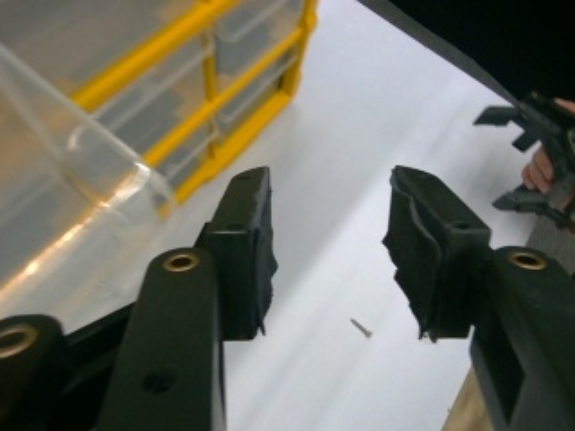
checking depth order, pixel (x=137, y=38) or the screw at pixel (x=362, y=327) nearer the camera?
pixel (x=137, y=38)
Say how far the screw at pixel (x=362, y=327) is from pixel (x=223, y=63).
277 mm
Pixel (x=351, y=137) from pixel (x=137, y=38), distance?
310 mm
Which lies at the greater depth: pixel (x=351, y=137) or pixel (x=187, y=78)?
pixel (x=351, y=137)
From the camera, how far is pixel (x=223, y=63)?
291 mm
How far from the camera would you say pixel (x=11, y=49) is?
156 mm
How much further away from here is pixel (x=556, y=248) than pixel (x=173, y=307)?
1160 mm
